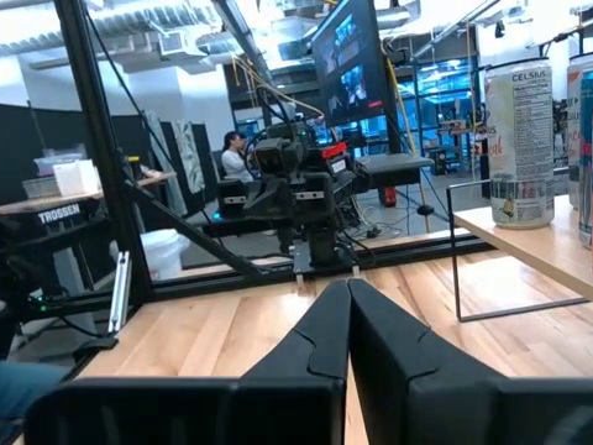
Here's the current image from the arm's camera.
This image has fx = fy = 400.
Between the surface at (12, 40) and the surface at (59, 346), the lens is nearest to the surface at (59, 346).
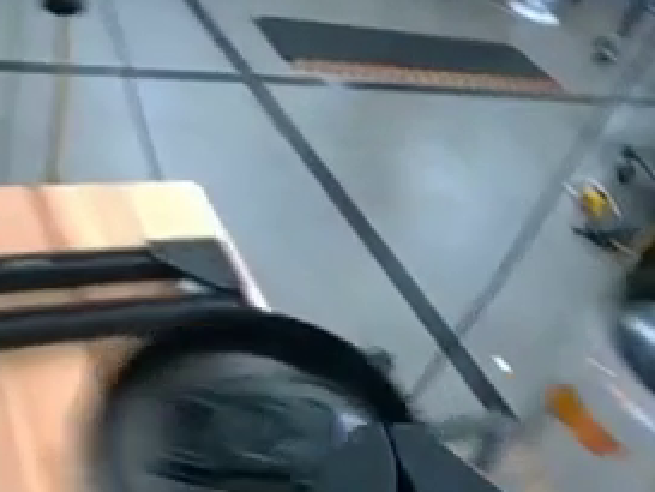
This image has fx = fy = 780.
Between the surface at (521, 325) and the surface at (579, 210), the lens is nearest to the surface at (521, 325).
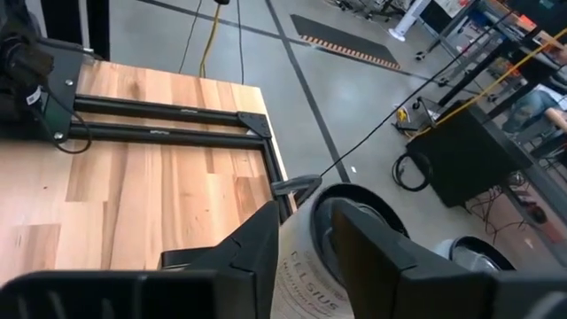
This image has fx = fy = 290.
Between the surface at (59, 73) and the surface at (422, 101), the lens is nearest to the surface at (59, 73).
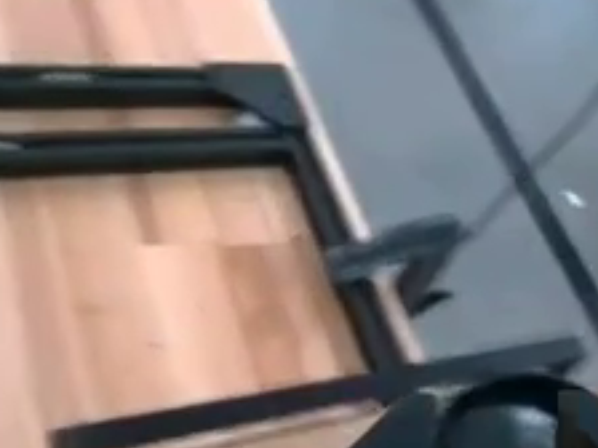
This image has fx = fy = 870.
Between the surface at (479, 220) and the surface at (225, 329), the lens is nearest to the surface at (225, 329).
